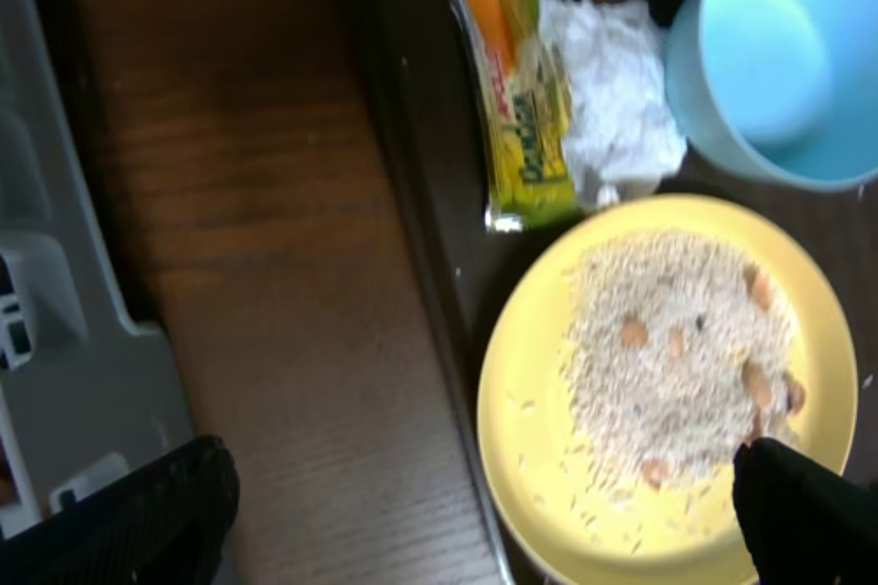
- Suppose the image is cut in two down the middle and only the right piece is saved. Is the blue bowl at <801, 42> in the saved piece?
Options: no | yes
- yes
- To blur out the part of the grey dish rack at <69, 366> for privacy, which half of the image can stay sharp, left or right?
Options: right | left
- right
